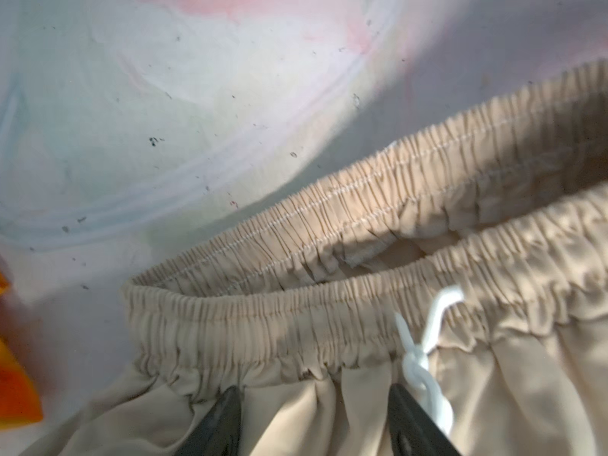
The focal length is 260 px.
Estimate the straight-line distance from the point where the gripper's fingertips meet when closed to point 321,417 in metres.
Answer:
0.019

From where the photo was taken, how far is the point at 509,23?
0.533 ft

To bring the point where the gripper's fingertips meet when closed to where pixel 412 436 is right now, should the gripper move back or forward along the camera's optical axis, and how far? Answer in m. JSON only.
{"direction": "back", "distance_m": 0.024}

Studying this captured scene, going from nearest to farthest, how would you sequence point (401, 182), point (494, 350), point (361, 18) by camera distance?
point (494, 350)
point (401, 182)
point (361, 18)

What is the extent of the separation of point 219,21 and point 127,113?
2.56 inches

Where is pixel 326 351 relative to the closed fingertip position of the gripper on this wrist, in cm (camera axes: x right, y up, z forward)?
(0.7, 0.7, 1.6)

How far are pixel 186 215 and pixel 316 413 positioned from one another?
11.1 centimetres

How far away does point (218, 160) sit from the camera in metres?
0.143

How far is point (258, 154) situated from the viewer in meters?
0.145

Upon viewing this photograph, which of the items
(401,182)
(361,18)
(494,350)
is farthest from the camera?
(361,18)

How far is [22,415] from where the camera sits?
0.120 metres

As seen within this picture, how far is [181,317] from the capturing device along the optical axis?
0.110 m

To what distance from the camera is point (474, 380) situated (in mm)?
96

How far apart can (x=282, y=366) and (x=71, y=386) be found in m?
0.119

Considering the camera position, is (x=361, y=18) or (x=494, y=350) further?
(x=361, y=18)

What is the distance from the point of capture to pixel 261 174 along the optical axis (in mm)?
145

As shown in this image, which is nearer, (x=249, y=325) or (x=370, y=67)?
(x=249, y=325)

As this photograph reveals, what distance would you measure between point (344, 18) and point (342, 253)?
0.123 m

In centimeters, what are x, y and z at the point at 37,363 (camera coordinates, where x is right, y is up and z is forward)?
(-13.7, -6.5, 13.3)

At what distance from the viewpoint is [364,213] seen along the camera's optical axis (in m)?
0.132

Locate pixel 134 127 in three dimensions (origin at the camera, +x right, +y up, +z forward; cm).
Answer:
(-8.6, 4.7, 13.7)

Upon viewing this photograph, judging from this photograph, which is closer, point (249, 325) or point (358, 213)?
point (249, 325)

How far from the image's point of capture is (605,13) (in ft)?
0.562

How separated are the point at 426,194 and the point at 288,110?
8.6 centimetres

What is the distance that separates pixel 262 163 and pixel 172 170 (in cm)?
4.6

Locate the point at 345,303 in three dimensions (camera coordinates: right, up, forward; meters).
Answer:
(0.019, -0.032, 0.110)

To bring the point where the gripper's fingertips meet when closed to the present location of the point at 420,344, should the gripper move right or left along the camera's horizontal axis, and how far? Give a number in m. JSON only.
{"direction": "right", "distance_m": 0.044}
